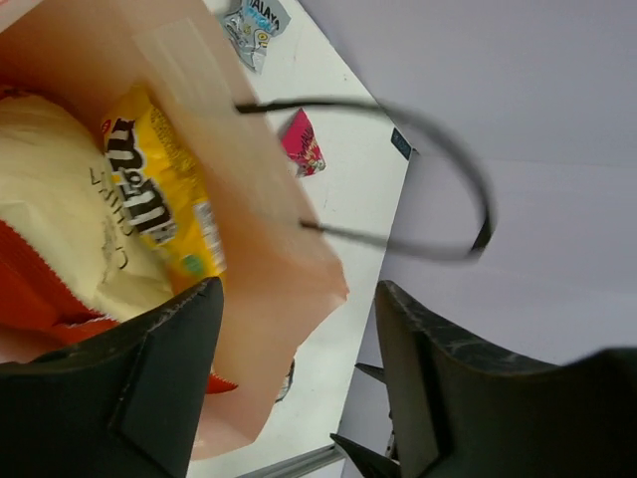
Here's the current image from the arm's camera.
**Question:** Depth check: is the surface at (483,358) in front of the surface at (557,335) from the camera's point of view? Yes or no?
**Answer:** Yes

**Question:** I need to know: is the surface at (267,364) over 300 mm from the camera? Yes or no?
**Answer:** No

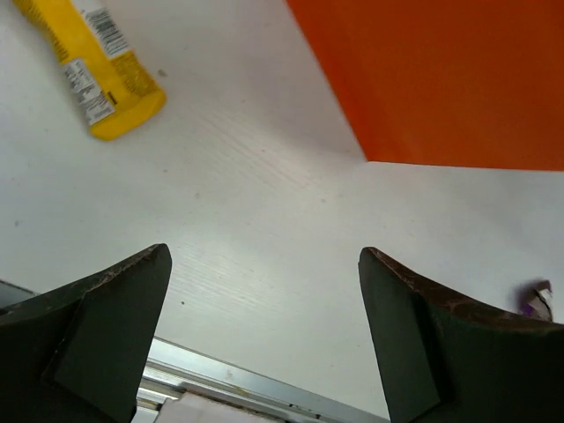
**Question:** Depth check: is the surface at (107,82) in front of the surface at (207,305) from the camera's point of view? Yes or no?
**Answer:** Yes

**Question:** I need to know: is the surface at (466,145) over 100 mm from the camera? Yes or no?
**Answer:** Yes

